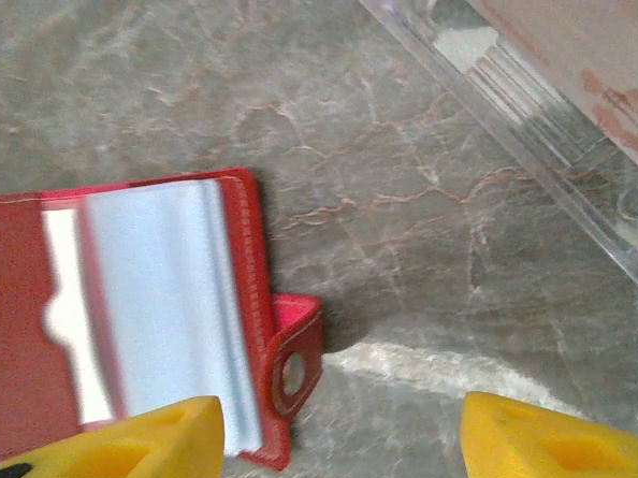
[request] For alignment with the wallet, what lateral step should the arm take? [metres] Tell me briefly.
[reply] Around 0.075 meters left.
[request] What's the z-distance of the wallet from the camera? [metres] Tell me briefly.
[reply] The depth is 0.152 meters.
